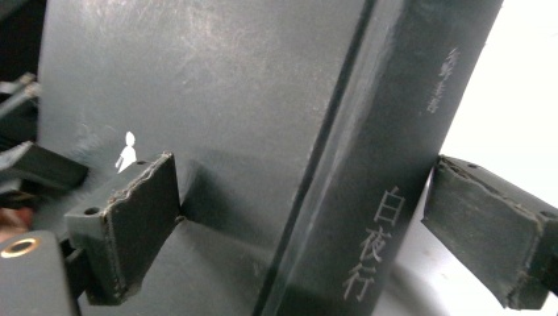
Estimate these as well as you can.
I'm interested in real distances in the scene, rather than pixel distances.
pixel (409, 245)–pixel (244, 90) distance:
114 mm
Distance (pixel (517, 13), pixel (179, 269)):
267 mm
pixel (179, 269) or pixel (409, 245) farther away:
pixel (409, 245)
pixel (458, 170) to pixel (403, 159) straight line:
14 mm
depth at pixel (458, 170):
73 mm
